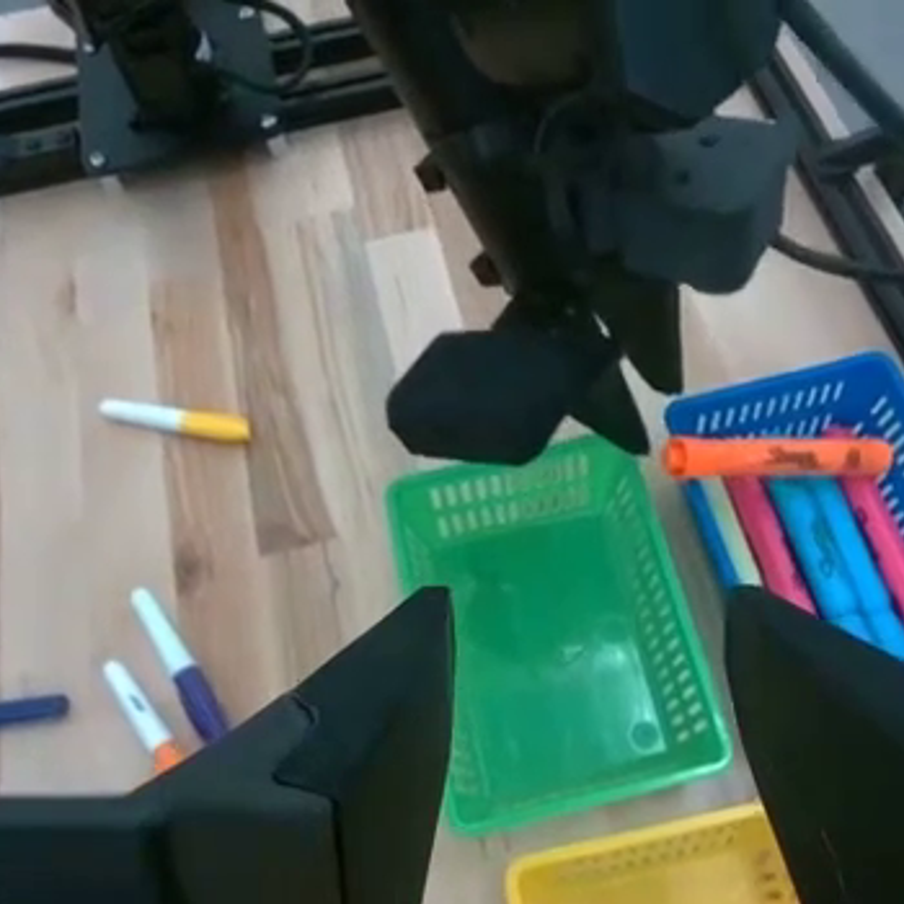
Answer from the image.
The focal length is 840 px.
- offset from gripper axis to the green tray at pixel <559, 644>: right by 1.3 centimeters, down by 16.3 centimeters
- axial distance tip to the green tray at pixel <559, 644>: 24.8 centimeters
